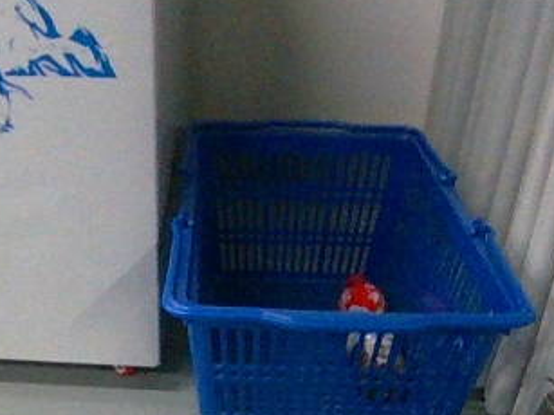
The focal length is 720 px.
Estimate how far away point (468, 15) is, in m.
0.918
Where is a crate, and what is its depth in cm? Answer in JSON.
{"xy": [345, 376], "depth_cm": 72.4}
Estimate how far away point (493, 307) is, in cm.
67.2
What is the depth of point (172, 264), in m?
0.713
